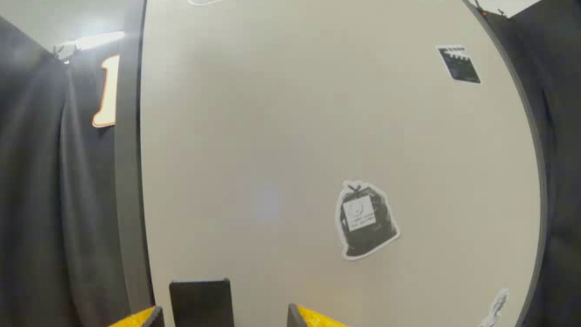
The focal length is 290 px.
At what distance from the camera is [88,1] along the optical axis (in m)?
1.29

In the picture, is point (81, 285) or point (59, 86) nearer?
point (81, 285)

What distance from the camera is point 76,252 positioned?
0.53 metres

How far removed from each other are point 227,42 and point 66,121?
763mm

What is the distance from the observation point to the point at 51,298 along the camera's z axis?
17.56 inches

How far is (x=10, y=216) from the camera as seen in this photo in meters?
0.42

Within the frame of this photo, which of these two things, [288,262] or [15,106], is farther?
[15,106]

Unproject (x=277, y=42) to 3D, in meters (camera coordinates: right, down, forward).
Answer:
(-0.004, -0.089, 0.169)

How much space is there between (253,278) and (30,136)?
2.563ft

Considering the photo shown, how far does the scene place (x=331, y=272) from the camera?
14.3 cm

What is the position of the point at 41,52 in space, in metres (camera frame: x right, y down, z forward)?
(-0.707, -0.428, 0.558)

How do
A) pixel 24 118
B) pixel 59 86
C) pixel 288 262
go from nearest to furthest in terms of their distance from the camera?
pixel 288 262 → pixel 24 118 → pixel 59 86

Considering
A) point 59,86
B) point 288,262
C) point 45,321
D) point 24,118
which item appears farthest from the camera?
point 59,86

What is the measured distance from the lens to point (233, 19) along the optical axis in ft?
0.56

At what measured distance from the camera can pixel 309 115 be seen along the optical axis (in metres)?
0.16

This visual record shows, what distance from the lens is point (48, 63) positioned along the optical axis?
599mm

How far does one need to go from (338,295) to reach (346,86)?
13.6 cm

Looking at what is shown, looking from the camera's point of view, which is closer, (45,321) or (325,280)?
(325,280)

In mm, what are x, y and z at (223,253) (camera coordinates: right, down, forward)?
(-34, 54, 139)

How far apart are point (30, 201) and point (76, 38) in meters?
1.43

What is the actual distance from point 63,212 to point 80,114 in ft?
1.07

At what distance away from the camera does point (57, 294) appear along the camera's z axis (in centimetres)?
46.7
